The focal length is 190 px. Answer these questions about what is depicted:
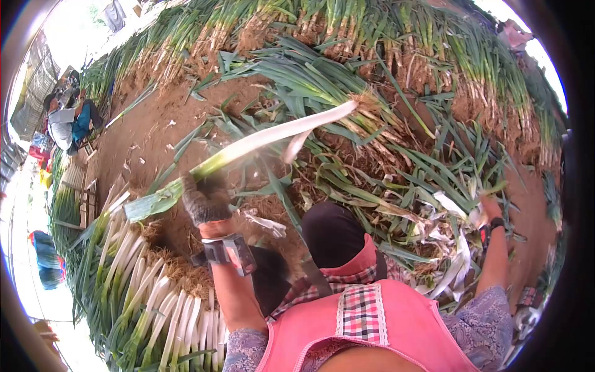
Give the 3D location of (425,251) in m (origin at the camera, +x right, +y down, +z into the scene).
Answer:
(0.589, 0.306, 0.590)

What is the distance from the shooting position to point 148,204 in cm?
32.6

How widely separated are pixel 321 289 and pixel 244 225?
0.51 metres

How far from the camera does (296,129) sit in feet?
1.02

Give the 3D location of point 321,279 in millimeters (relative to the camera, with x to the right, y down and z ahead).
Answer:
(79, 217, 364)

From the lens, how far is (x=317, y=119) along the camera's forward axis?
0.31 m

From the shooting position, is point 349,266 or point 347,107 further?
point 349,266

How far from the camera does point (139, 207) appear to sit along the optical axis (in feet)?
1.10

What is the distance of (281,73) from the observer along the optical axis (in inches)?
31.91

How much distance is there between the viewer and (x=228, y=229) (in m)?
0.30

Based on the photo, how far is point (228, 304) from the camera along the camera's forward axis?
266 millimetres

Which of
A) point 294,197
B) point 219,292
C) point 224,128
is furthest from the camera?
point 224,128

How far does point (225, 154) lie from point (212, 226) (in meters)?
0.12

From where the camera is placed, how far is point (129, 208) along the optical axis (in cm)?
35.2

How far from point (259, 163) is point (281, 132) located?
54.5cm

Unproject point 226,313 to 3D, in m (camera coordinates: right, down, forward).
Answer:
(-0.102, 0.237, 0.262)

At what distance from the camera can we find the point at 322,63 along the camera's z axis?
2.686 ft

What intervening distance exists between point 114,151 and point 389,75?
2.10m

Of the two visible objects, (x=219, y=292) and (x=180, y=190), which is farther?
(x=180, y=190)

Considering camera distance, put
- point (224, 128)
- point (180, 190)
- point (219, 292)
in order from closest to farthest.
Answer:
point (219, 292), point (180, 190), point (224, 128)

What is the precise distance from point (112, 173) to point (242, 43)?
139.4 centimetres

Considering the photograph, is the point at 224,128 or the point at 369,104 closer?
the point at 369,104

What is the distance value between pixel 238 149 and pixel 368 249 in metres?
0.33
